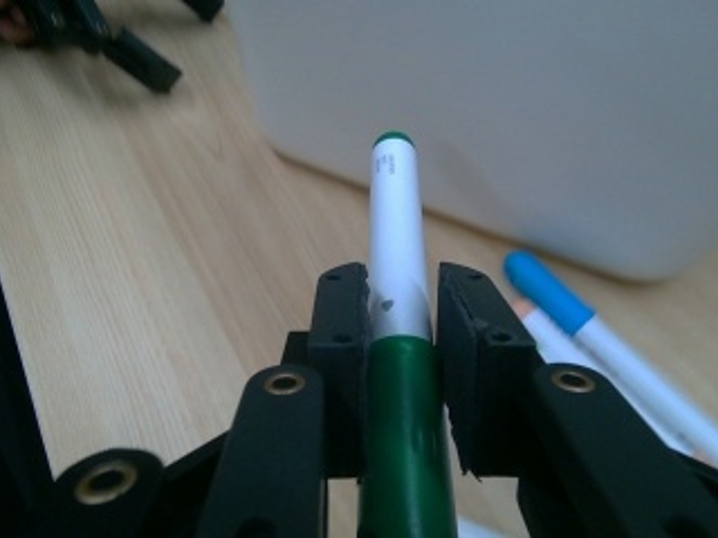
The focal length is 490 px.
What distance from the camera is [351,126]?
8.91 inches

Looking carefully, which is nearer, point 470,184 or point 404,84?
point 404,84

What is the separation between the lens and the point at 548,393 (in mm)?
66

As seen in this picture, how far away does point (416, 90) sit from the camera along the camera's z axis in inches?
7.62

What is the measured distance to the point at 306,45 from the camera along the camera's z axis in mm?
198

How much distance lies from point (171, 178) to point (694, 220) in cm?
25.4

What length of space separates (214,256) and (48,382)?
91 mm

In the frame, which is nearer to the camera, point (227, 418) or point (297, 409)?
point (297, 409)

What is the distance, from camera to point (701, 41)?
0.448ft

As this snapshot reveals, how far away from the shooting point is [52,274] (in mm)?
238

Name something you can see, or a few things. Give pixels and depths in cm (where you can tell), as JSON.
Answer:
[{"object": "blue-capped marker", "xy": [559, 303], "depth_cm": 21.9}, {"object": "bin wall", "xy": [559, 110], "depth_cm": 17.3}, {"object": "green-and-white marker", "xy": [393, 236]}]

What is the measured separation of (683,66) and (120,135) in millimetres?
281

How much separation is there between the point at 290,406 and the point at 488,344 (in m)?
0.03

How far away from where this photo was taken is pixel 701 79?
0.476 feet

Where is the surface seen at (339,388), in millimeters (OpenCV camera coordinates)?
(-3, 19, 76)

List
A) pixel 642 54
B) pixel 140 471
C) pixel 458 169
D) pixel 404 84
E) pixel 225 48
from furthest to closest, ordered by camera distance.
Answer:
pixel 225 48, pixel 458 169, pixel 404 84, pixel 642 54, pixel 140 471

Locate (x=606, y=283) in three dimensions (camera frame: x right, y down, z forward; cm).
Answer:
(12.4, 0.7, 24.4)

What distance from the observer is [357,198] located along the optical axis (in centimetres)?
26.8
